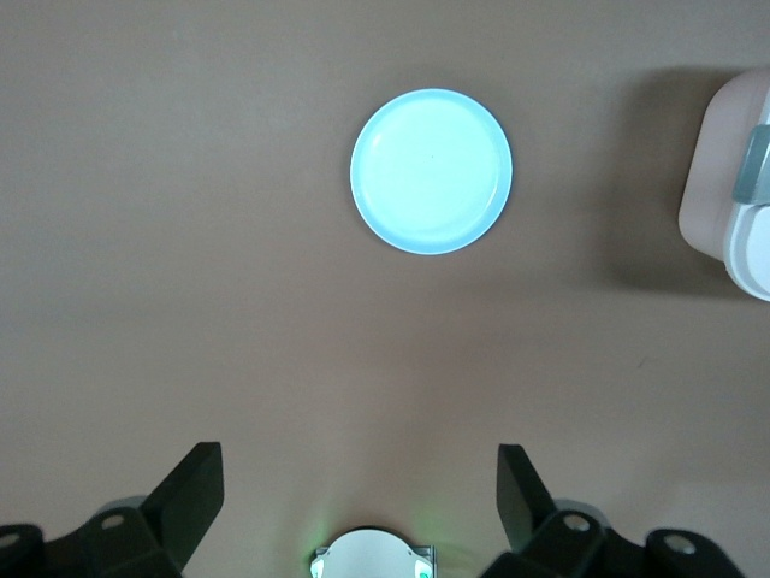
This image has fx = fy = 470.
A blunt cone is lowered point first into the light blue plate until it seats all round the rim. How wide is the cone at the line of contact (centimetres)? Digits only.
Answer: 17.2
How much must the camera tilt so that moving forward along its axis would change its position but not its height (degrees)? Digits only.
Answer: 73
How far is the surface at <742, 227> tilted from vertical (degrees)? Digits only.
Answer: 46
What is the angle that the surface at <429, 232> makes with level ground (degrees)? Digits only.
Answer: 8
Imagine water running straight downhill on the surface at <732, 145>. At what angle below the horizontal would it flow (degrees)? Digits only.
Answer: 82
